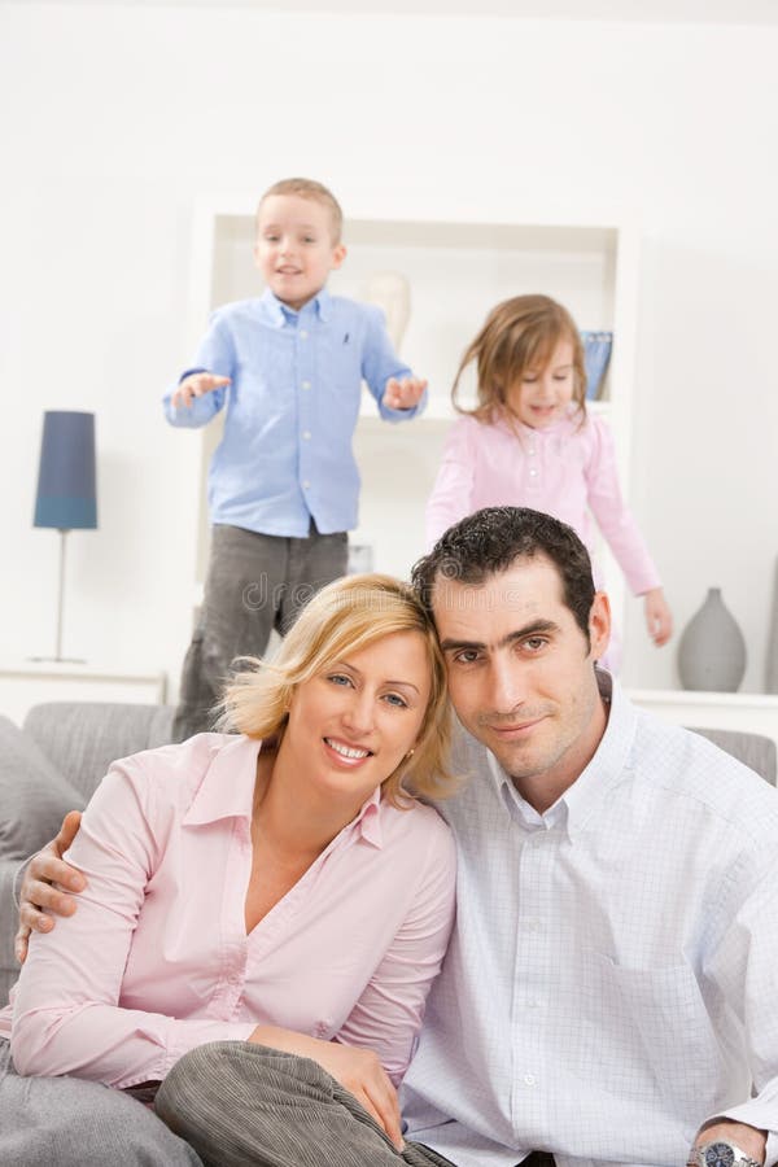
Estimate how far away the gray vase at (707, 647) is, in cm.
418.0
